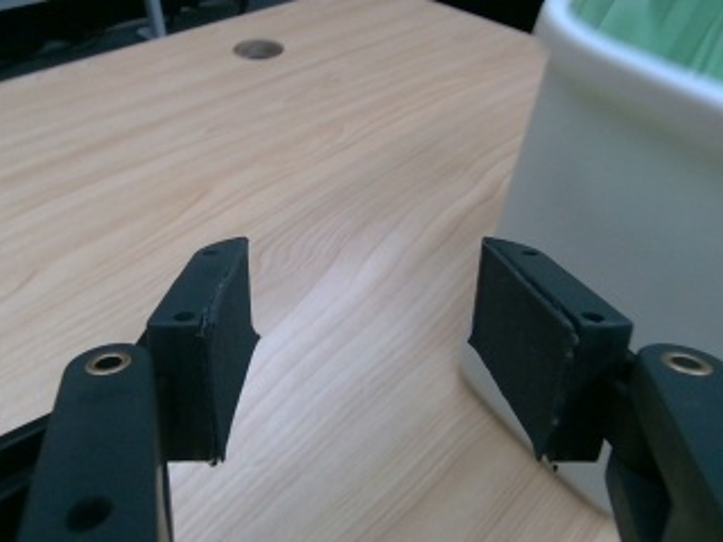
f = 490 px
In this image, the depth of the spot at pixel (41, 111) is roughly 36.7 cm.
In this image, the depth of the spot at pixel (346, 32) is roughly 51.5 cm.
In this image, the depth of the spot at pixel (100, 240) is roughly 27.4 cm.
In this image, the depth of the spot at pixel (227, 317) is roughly 8.4 cm.
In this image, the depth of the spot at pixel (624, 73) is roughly 11.0 cm.
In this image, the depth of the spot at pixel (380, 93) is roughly 42.5 cm.
